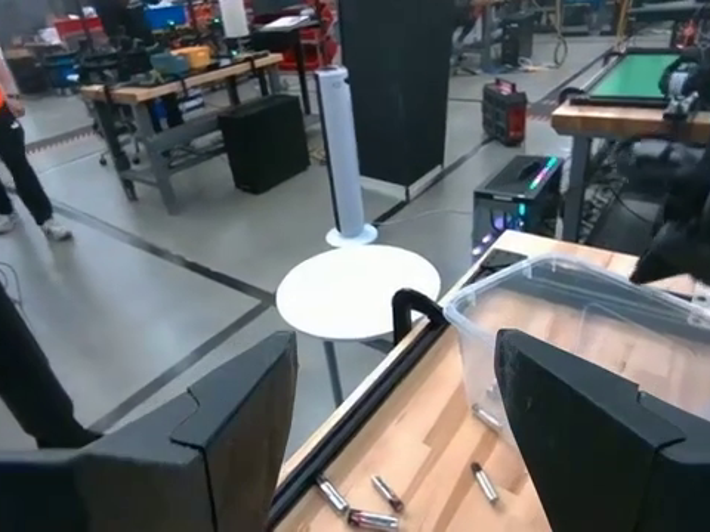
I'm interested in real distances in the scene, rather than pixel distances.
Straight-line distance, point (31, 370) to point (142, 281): 1.50 m.
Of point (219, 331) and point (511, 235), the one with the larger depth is point (219, 331).
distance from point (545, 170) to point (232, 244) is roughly 1.91 m
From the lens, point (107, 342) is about 2.31 m away.
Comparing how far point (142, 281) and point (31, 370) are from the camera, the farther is point (142, 281).
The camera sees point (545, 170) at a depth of 2.01 m.
